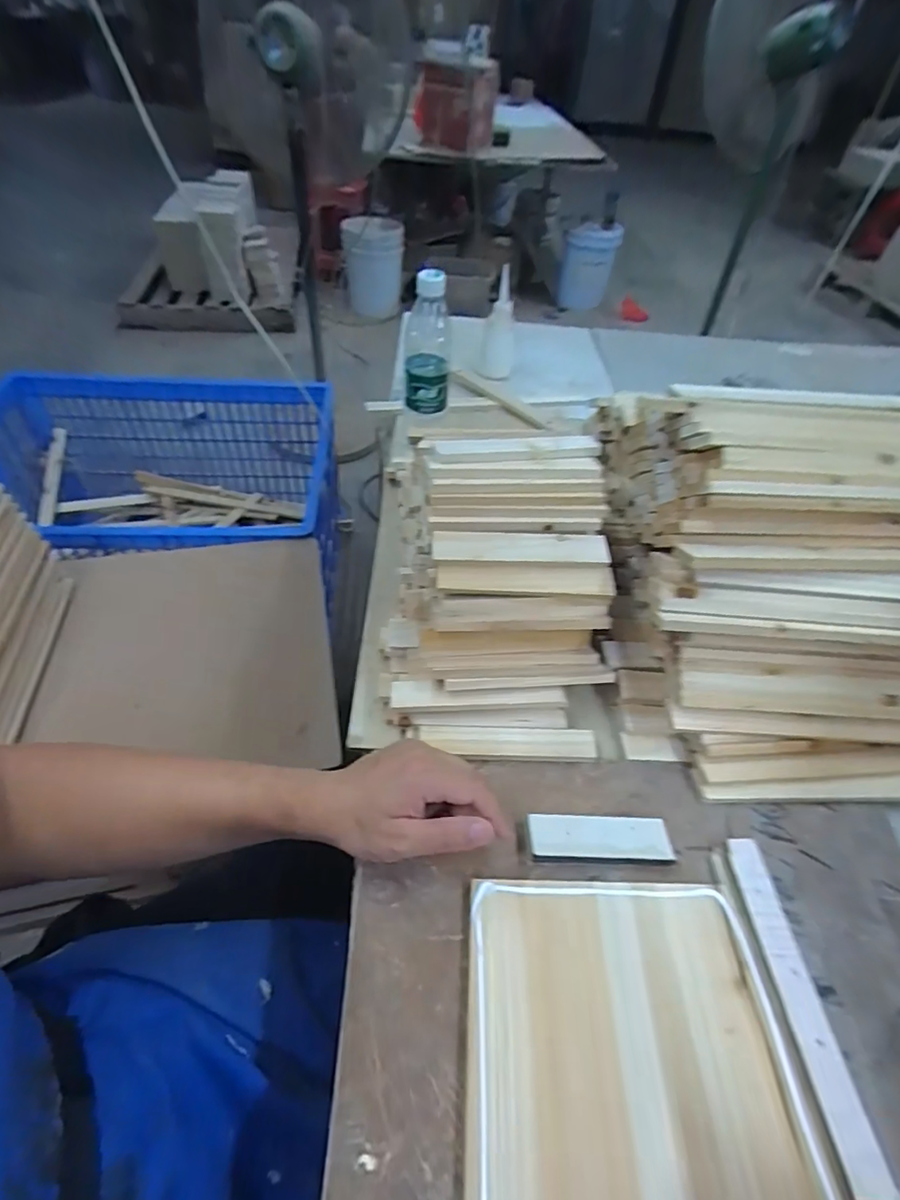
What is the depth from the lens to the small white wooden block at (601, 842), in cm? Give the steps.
Edges: (527, 837), (670, 842)
Real span across the view ≈ 11.3 cm
Span in pixels = √((670 - 527)² + (842 - 837)²) = 143 px
Focal length ≈ 540 px
Depth = focal length × real span / span in pixels = 540 × 11.3 / 143 = 42.7 cm
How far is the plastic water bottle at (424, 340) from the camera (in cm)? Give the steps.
Edges: (427, 267), (427, 414)
Real span across the view ≈ 19.1 cm
Span in pixels = 414 - 267 = 147 px
Depth = focal length × real span / span in pixels = 540 × 19.1 / 147 = 70.2 cm
